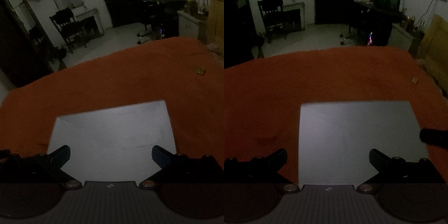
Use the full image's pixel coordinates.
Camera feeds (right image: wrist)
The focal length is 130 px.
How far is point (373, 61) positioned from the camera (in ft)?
2.58

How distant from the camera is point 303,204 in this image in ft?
0.15

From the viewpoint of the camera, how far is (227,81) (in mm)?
631

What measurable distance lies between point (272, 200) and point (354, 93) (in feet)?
1.91

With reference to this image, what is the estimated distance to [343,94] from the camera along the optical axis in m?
0.59

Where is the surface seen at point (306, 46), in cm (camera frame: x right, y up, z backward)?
(-45.5, 106.8, -184.8)

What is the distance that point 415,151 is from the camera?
316mm

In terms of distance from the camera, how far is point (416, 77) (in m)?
0.74

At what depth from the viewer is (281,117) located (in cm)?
50.0

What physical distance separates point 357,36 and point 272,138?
2130mm

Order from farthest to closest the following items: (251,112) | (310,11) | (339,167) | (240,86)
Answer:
1. (310,11)
2. (240,86)
3. (251,112)
4. (339,167)

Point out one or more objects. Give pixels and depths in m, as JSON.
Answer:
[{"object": "pale grey sheet", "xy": [355, 138], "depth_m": 0.343}, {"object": "orange-covered bench", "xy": [252, 103], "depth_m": 0.534}]

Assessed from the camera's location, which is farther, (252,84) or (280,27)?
(280,27)

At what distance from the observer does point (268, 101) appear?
21.55 inches

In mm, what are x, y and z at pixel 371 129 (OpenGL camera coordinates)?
(103, -48, -358)

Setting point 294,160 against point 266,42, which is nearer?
point 294,160

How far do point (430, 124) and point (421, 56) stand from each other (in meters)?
0.72

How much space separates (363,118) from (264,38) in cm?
287.4
